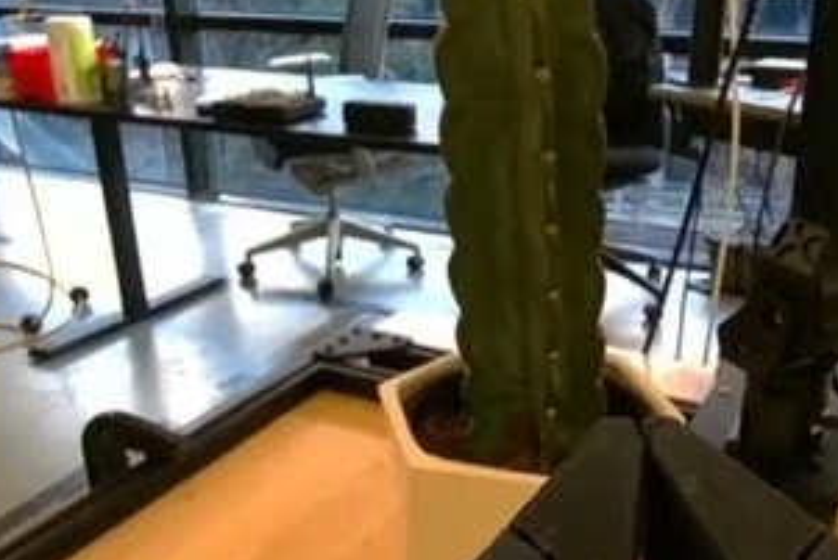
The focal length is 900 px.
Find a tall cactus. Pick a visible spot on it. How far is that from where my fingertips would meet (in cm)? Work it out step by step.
Where the fingertips would meet: pixel (632, 456), depth: about 11.0 cm
Tall cactus: pixel (519, 48), depth: about 34.3 cm
Forward = object depth - fingertip depth = 34.3 - 11.0 = 23.3 cm
Right of the fingertips: about -2.1 cm
Down from the fingertips: about -11.4 cm
Distance = sqrt(forward^2 + right^2 + down^2) = sqrt(23.3^2 + (-2.1)^2 + (-11.4)^2) = 26.0 cm
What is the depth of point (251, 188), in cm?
409.6
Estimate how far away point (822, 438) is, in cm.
60.9
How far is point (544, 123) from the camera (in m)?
0.352
